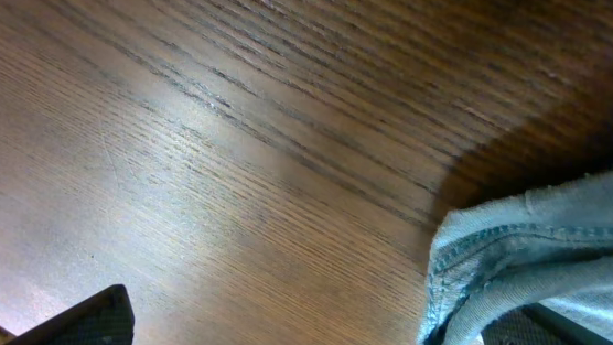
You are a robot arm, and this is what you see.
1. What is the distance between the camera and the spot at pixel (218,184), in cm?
I'd say 11.4 centimetres.
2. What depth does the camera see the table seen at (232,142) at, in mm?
102 millimetres or so.
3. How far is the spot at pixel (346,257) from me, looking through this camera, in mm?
110 millimetres, roughly.
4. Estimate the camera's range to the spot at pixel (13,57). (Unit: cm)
I'd say 11.9 centimetres.
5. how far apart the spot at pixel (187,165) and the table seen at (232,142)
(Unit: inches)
About 0.9 inches, straight-line.
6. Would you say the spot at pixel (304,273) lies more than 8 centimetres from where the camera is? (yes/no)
yes
